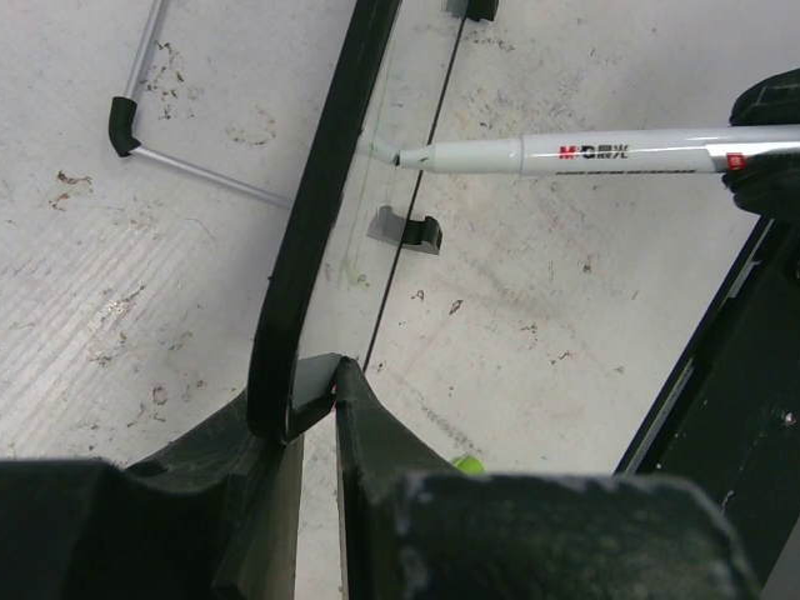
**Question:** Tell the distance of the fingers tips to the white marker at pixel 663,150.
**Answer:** My estimate: 100 mm.

